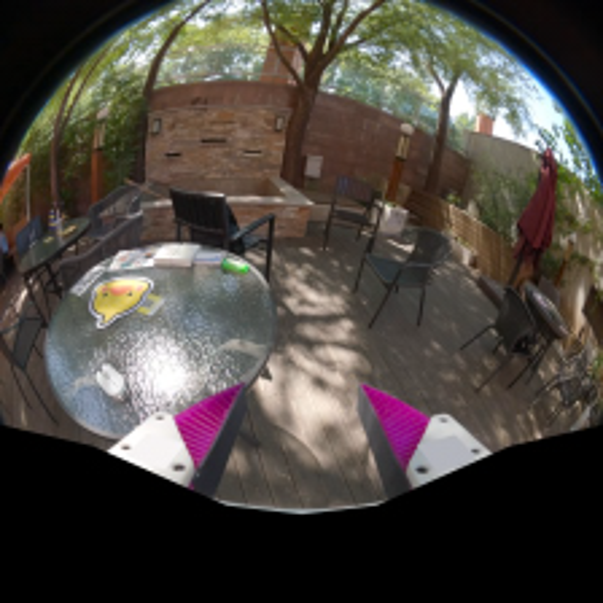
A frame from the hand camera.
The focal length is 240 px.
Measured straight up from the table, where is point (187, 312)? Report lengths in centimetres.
0.0 cm
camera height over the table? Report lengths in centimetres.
42.7 cm
